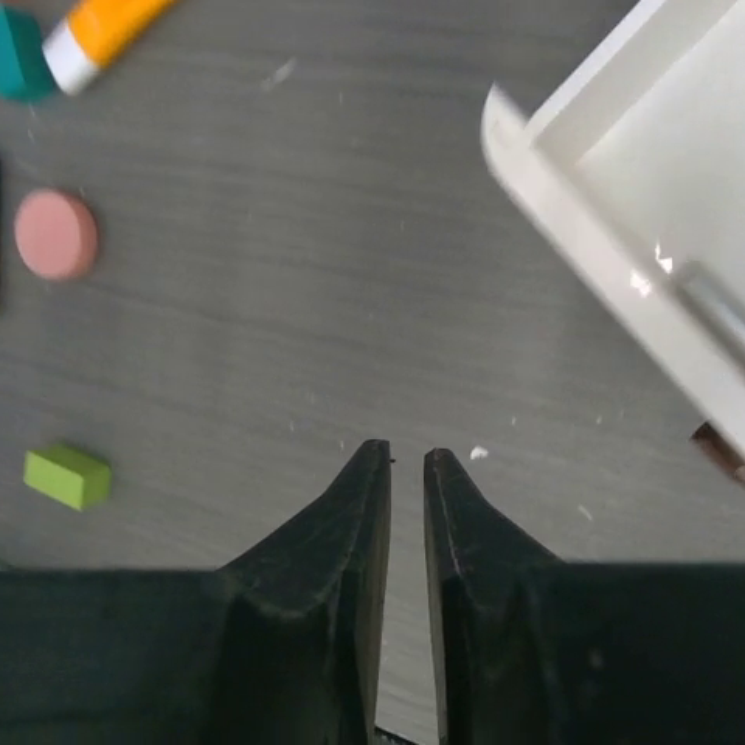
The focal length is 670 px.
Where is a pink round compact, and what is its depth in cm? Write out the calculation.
Location: (53, 221)
Endpoints: (55, 191), (55, 280)
Span in the image = 280 - 191 = 89 px
Physical span ≈ 5.6 cm
Distance from the camera = focal length · physical span / span in the image = 670 · 5.6 / 89 = 42.2 cm
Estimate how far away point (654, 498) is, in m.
0.343
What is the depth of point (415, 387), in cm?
37.8
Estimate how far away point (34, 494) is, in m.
0.489
